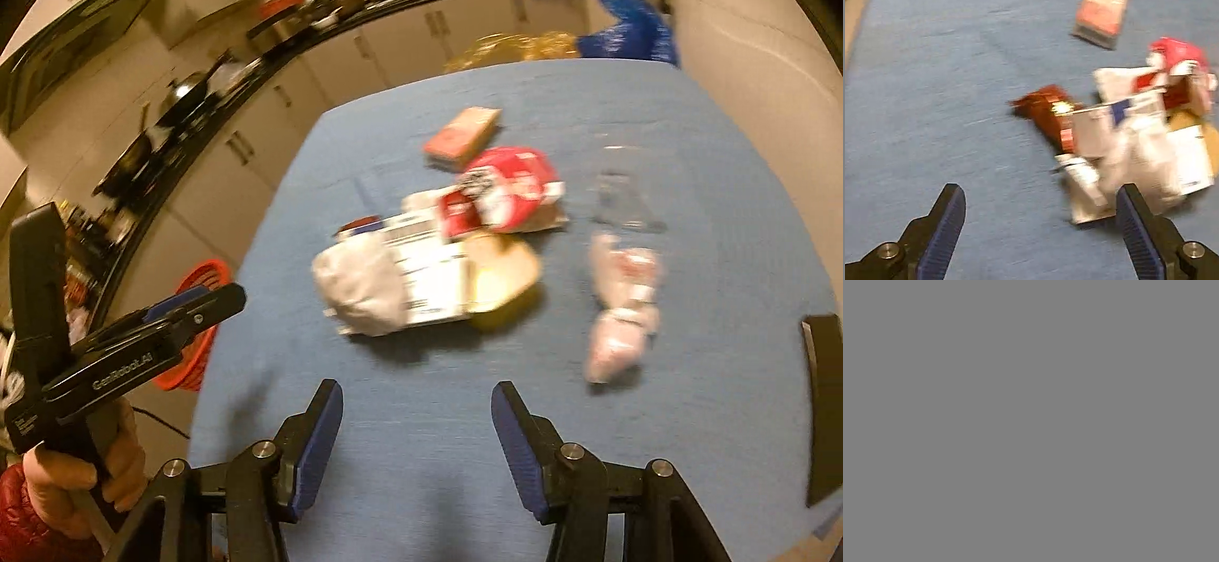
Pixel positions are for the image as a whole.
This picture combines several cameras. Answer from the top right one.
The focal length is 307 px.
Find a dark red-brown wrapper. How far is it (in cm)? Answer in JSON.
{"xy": [1048, 107], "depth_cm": 24.4}
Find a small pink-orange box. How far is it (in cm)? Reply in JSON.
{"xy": [1101, 12], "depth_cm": 34.5}
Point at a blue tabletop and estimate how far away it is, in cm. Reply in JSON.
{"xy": [954, 57], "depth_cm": 29.6}
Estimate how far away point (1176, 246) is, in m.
0.076
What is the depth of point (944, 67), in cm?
28.7
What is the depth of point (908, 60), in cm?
28.5
